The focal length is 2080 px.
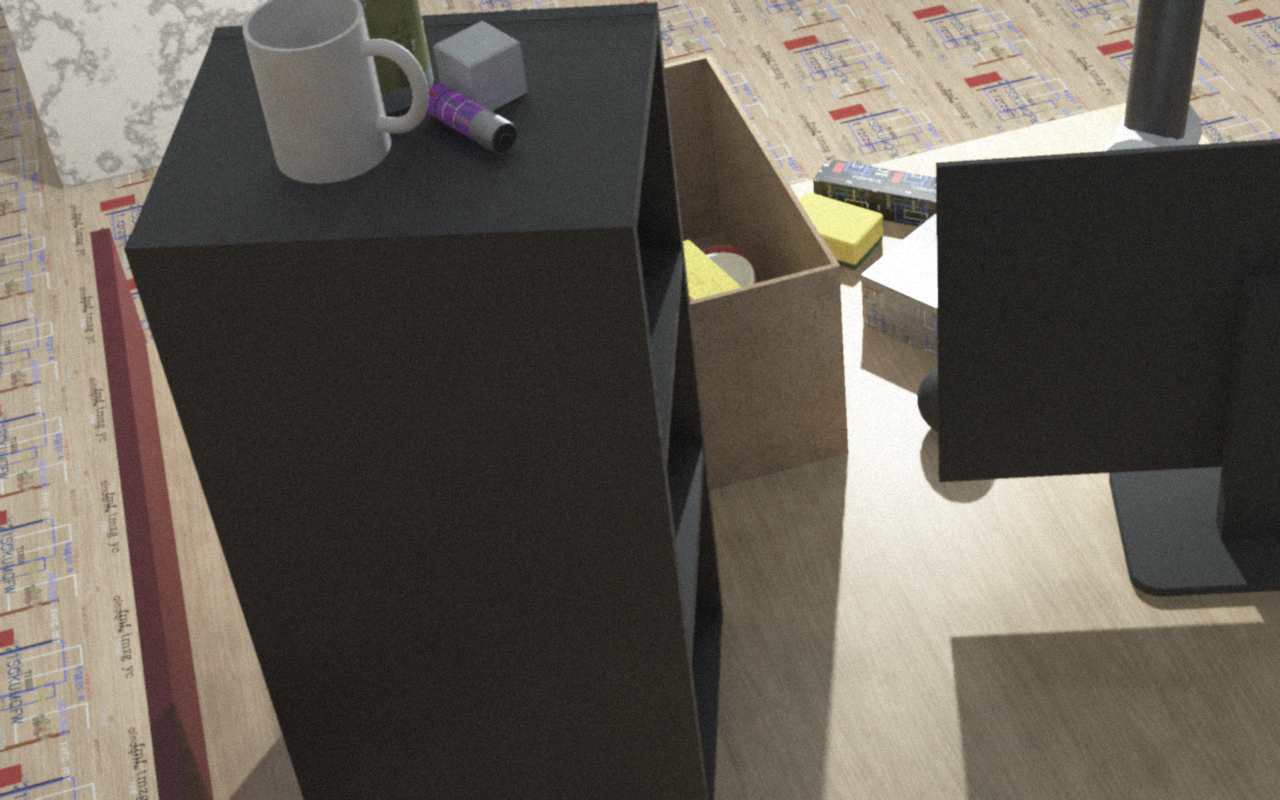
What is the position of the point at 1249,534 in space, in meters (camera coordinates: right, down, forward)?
(0.526, 0.116, 1.795)

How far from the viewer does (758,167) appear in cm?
198.5

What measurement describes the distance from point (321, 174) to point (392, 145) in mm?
54

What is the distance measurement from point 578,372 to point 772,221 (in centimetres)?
72.0

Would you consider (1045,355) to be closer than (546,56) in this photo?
No

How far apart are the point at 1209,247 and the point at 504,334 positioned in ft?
2.09

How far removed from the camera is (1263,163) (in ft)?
5.17

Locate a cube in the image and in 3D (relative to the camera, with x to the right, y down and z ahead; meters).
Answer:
[482, 65], at (-0.099, -0.211, 1.311)

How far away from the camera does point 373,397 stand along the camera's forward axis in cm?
132.7

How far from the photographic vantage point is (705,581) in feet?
5.79

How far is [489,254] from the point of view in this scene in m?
1.25

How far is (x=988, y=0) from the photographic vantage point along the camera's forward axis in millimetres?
3884

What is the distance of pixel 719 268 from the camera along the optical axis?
1.89 m

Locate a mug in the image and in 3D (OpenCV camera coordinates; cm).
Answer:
(326, 87), at (-18.8, -18.8, 125.0)

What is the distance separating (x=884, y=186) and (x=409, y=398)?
38.98 inches

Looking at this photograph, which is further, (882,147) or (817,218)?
(882,147)

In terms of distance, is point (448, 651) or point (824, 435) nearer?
point (448, 651)

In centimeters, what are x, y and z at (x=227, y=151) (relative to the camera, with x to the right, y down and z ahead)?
(-26.4, -15.9, 133.2)

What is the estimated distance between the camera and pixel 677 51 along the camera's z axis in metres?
3.86
